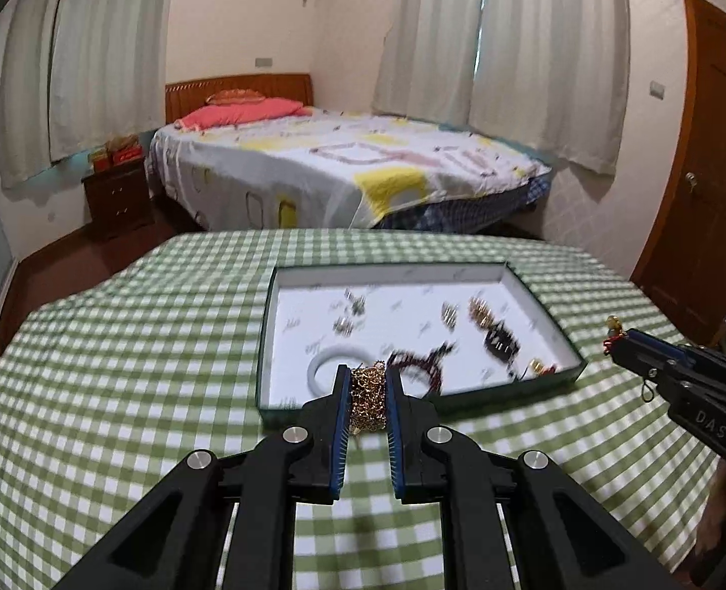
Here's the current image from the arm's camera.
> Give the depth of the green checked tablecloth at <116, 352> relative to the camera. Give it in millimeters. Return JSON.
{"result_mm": 281}
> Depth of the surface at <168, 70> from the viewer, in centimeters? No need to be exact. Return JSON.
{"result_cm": 152}
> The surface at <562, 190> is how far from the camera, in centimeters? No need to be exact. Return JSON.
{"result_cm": 145}
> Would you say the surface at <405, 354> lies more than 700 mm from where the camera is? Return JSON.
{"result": false}
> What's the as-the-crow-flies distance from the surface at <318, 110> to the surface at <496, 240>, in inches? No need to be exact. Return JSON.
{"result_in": 92}
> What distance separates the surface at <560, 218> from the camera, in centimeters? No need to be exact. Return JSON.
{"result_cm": 153}
